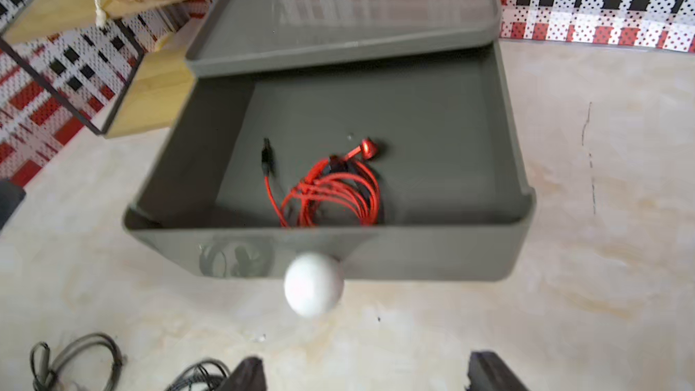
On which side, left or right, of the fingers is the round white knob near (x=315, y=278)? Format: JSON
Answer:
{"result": "left"}
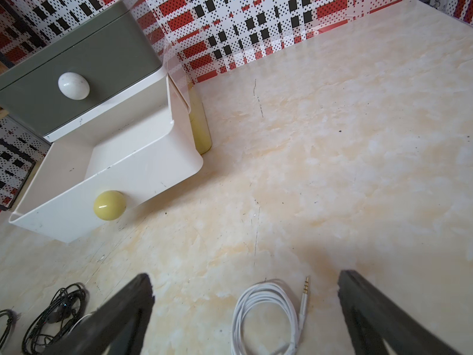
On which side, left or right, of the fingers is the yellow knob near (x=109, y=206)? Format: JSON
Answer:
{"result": "left"}
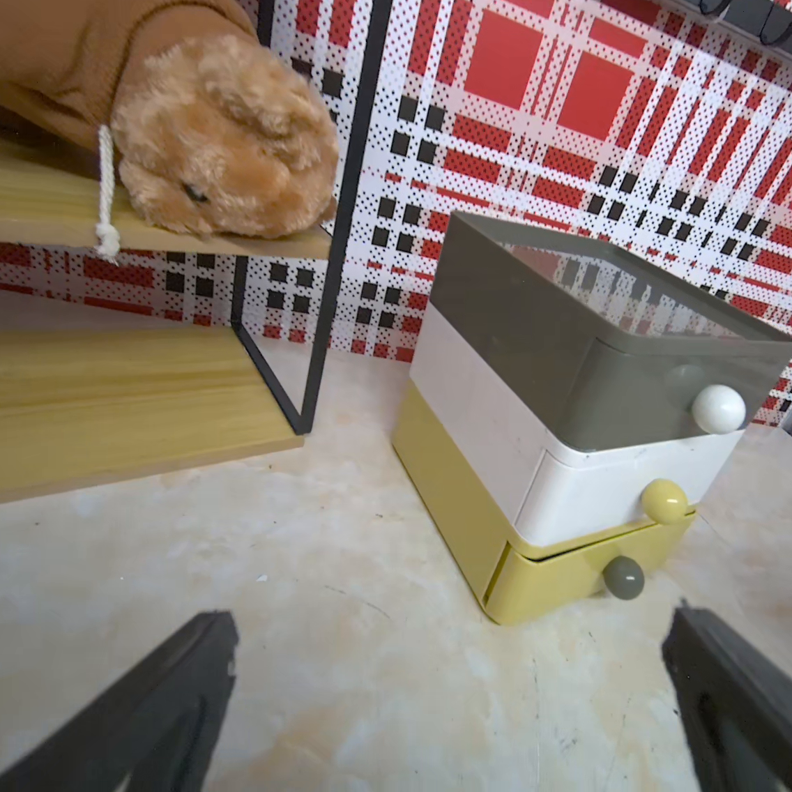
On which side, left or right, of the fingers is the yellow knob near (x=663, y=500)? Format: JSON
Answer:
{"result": "right"}
